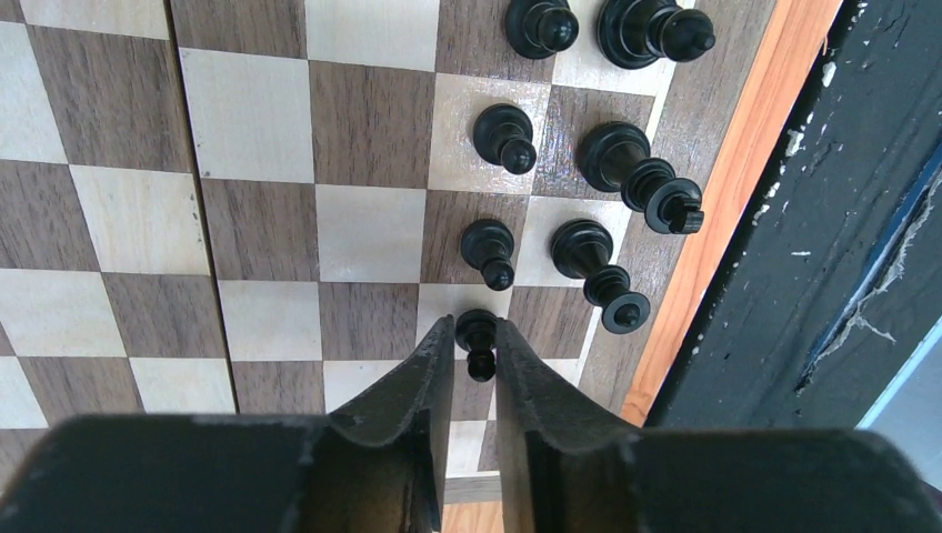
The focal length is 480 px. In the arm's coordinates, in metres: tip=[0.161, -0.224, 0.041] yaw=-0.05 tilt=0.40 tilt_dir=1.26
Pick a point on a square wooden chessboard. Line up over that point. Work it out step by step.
Square wooden chessboard: at (230, 291)
Going straight down, the gripper lands at: (475, 327)
Error right in the picture ≈ -0.072 m
Error up in the picture ≈ 0.012 m
Picture right, in the arm's axes = (cos(yaw), sin(yaw)) = (cos(-0.05), sin(-0.05)) = (0.999, -0.050)
Picture up, in the arm's axes = (-sin(yaw), cos(yaw)) = (0.050, 0.999)
Move = error right × picture right + error up × picture up = -0.072 × (0.999, -0.050) + 0.012 × (0.050, 0.999) = (-0.071, 0.016) m
Target = tip + move = (0.161, -0.224) + (-0.071, 0.016) = (0.090, -0.208) m
Length of the move = √((-0.071)² + 0.016²) = 0.073 m
Lined up before moving (within 0.02 m)? 0.073 ≥ 0.02, so no
